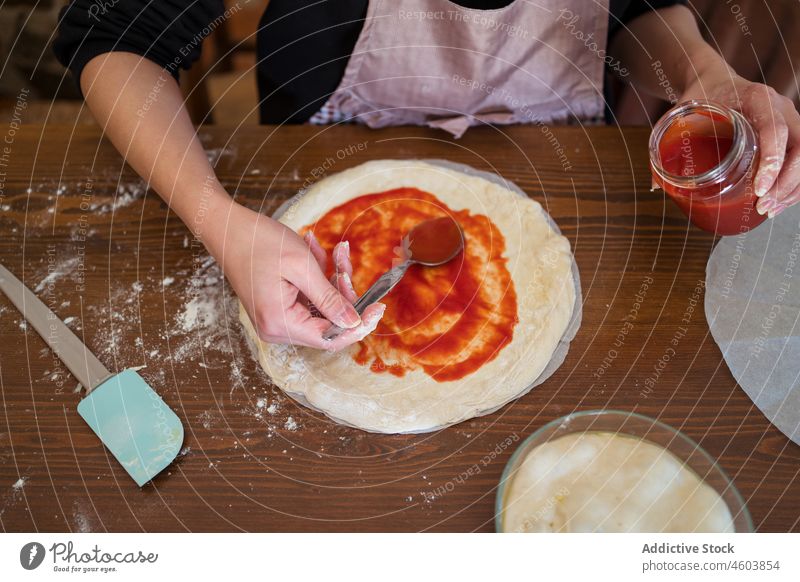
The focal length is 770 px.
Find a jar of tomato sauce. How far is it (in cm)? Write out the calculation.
Pixel: (707, 165)
Opposite edges: (679, 104), (738, 233)
Size in pixels = √((738 - 679)² + (233 - 104)²) = 142 px
Real size ≈ 11.2 cm
Distance = focal length · real size / size in pixels = 770 · 11.2 / 142 = 60.7 cm
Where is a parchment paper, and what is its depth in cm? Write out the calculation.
Pixel: (566, 334)
Opposite edges: (272, 214), (578, 325)
Size in pixels = √((578 - 272)² + (325 - 214)²) = 326 px
Real size ≈ 27.1 cm
Distance = focal length · real size / size in pixels = 770 · 27.1 / 326 = 64.0 cm
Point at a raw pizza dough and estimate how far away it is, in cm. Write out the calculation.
Pixel: (417, 388)
Opposite edges: (303, 403), (549, 223)
Size in pixels = √((549 - 303)² + (403 - 223)²) = 305 px
Real size ≈ 25.4 cm
Distance = focal length · real size / size in pixels = 770 · 25.4 / 305 = 64.1 cm
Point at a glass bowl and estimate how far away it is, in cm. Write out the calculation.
Pixel: (640, 432)
Opposite edges: (524, 440), (732, 482)
Size in pixels = √((732 - 524)² + (482 - 440)²) = 212 px
Real size ≈ 15.8 cm
Distance = focal length · real size / size in pixels = 770 · 15.8 / 212 = 57.4 cm
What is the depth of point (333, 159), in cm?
74.8
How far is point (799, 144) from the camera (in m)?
0.61
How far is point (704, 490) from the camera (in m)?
0.55
